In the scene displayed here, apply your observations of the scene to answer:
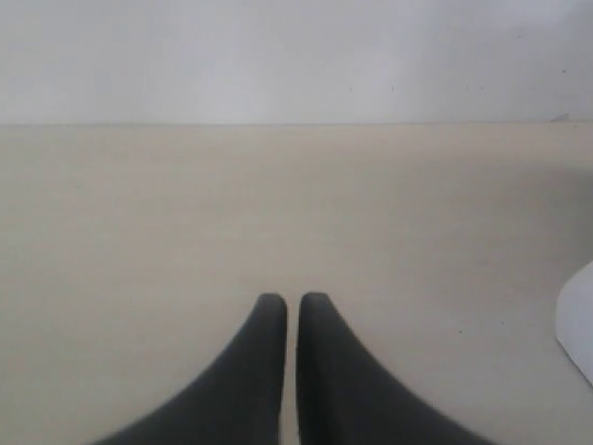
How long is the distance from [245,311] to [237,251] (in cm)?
7.5

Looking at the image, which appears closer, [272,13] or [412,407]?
[412,407]

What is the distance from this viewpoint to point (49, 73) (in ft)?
2.128

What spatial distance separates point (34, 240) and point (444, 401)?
0.367 meters

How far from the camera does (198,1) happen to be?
59.3cm

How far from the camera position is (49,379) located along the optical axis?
0.350 meters

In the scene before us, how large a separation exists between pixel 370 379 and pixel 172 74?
2.047 feet

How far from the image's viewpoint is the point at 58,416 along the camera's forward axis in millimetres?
327

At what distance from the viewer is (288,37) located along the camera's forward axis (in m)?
0.617

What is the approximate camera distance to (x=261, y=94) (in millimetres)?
663

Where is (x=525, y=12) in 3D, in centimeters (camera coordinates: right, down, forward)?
(25.8, -23.7, 59.9)

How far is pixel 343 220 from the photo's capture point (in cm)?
50.1

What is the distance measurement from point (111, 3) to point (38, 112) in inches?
7.11

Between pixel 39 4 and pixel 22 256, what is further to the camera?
pixel 39 4

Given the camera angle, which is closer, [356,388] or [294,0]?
[356,388]

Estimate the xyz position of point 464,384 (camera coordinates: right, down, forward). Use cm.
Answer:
(10.6, 10.2, 34.1)

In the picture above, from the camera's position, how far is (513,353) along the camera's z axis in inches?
14.24

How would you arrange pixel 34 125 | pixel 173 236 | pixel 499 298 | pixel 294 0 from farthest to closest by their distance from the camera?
pixel 34 125
pixel 294 0
pixel 173 236
pixel 499 298

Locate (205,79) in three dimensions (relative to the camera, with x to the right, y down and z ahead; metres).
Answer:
(-0.112, -0.175, 0.651)

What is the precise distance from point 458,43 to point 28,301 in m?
0.520

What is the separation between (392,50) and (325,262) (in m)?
0.310

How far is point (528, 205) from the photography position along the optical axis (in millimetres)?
520

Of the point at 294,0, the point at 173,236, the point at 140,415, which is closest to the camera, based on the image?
the point at 140,415
